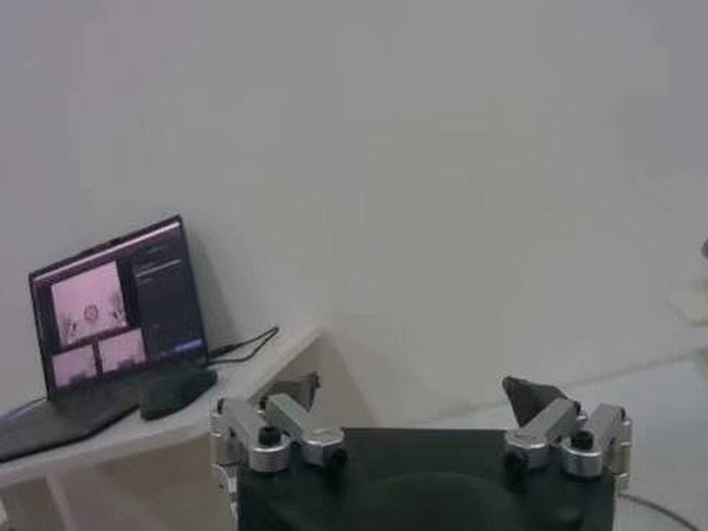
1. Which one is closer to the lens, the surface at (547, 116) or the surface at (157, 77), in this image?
the surface at (547, 116)
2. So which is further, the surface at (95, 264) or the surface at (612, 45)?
the surface at (95, 264)
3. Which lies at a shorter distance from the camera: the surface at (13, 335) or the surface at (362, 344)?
the surface at (362, 344)
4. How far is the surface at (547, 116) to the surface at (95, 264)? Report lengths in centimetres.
83.3 centimeters
